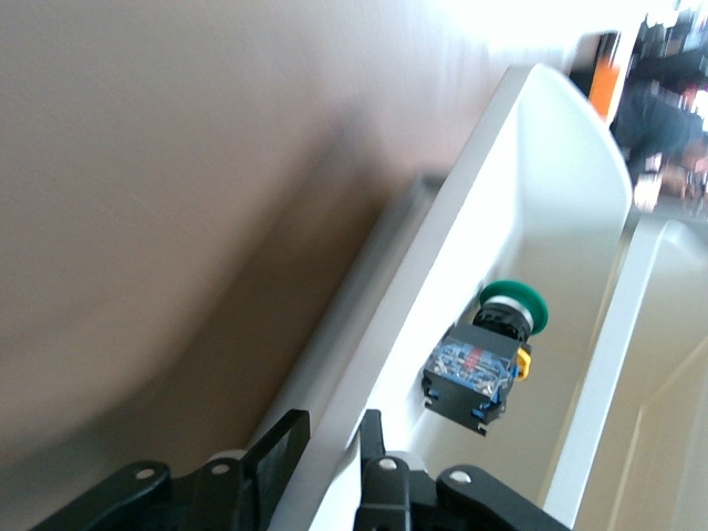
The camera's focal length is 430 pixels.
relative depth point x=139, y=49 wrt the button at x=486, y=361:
-7.2 cm.
